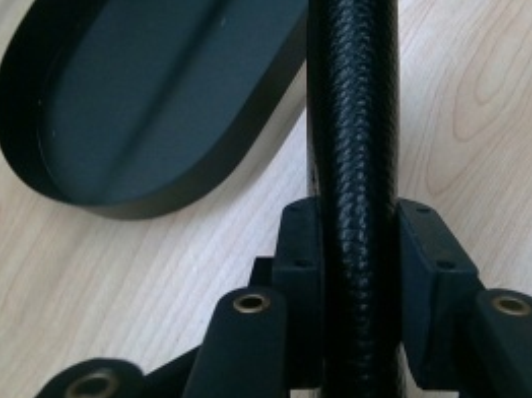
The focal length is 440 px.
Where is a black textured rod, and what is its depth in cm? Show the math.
Position in the image: (352, 68)
Endpoints: (322, 210), (395, 208)
Apparent size = sqrt((395 - 322)^2 + (210 - 208)^2) = 73 px
True size ≈ 1.6 cm
Distance from the camera = focal length * true size / apparent size = 440 * 1.6 / 73 = 9.6 cm
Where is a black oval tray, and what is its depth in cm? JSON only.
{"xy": [153, 61], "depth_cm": 26.1}
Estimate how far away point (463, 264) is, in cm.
7.7
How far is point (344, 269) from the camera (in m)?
0.091
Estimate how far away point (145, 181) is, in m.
0.243
